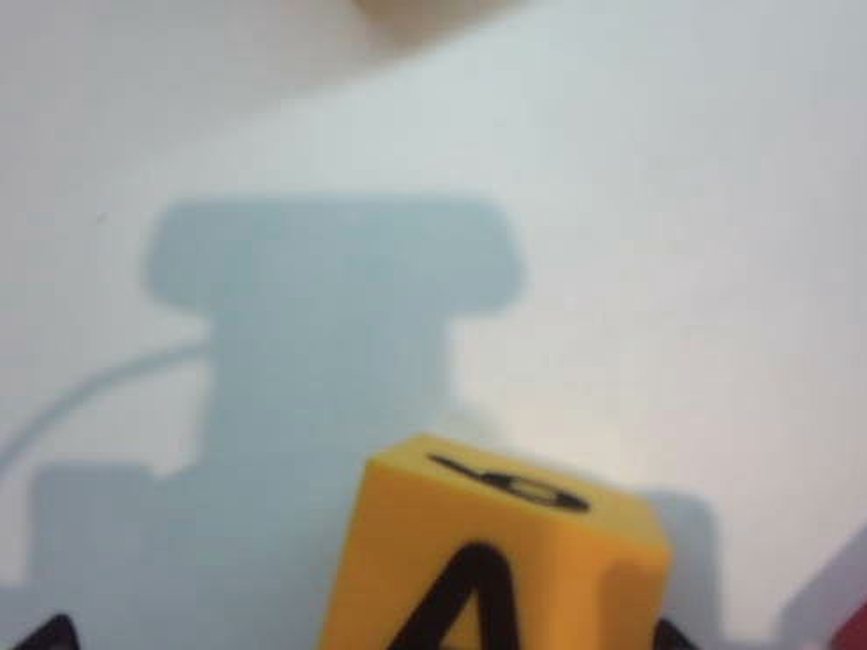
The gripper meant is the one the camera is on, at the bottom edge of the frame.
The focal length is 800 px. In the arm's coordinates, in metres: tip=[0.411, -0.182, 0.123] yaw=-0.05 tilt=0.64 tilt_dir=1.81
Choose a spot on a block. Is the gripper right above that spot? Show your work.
Block: pixel (490, 620)
Spot straight below the gripper: (421, 588)
Gap right in the picture ≈ 0.010 m
Gap up in the picture ≈ -0.004 m
Picture right, in the arm's axes = (cos(yaw), sin(yaw)) = (cos(-0.05), sin(-0.05)) = (0.999, -0.050)
Picture up, in the arm's axes = (-sin(yaw), cos(yaw)) = (0.050, 0.999)
Move = gap right * picture right + gap up * picture up = 0.010 * (0.999, -0.050) + (-0.004) * (0.050, 0.999) = (0.010, -0.004) m
Target = tip + move = (0.411, -0.182) + (0.010, -0.004) = (0.421, -0.186) m
Length of the move = sqrt(0.010^2 + (-0.004)^2) = 0.011 m
Lined up (within 0.02 m)? 0.011 < 0.02, so yes
